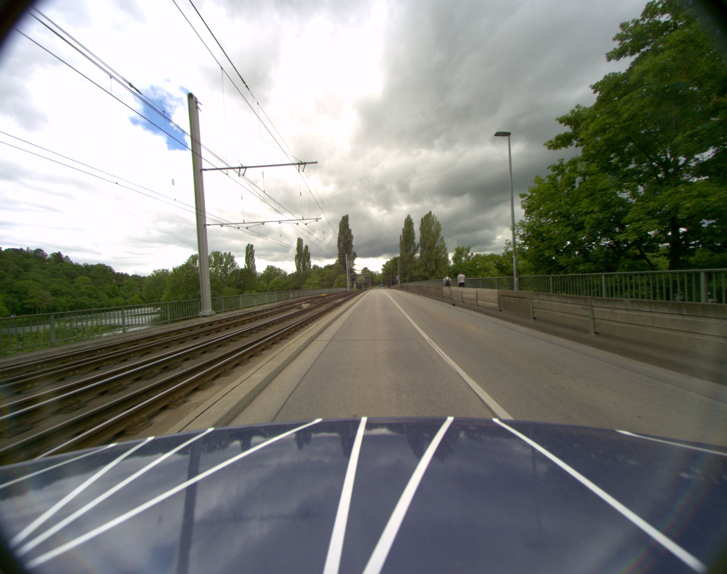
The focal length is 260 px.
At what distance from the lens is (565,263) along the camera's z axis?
31.9ft

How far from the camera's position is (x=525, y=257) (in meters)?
12.3

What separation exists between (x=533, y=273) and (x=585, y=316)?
31.4ft

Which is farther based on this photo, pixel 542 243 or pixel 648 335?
pixel 542 243

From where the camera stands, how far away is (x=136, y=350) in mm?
7809

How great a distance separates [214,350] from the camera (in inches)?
270

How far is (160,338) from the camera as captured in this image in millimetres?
8865

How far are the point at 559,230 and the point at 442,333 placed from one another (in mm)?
7046

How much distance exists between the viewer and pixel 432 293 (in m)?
22.5

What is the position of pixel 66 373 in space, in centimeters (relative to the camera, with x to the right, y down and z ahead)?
(-615, 172, 525)

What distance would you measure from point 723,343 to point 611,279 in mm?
6395

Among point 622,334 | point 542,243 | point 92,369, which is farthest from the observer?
point 542,243

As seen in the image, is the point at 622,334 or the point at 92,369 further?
the point at 92,369

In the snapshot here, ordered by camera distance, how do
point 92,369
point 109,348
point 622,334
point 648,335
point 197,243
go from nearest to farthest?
1. point 648,335
2. point 622,334
3. point 92,369
4. point 109,348
5. point 197,243

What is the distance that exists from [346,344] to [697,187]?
9.35 m

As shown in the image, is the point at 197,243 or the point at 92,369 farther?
the point at 197,243

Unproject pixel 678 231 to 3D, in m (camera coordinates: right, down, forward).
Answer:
(11.71, -2.18, 9.53)

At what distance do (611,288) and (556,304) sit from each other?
4744mm

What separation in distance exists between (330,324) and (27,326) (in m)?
8.38

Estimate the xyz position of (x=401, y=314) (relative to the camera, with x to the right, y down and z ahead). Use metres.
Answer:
(1.66, 1.14, 11.71)

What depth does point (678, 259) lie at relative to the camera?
9617 mm

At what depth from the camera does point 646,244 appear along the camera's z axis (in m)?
8.59

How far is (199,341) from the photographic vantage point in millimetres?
8437
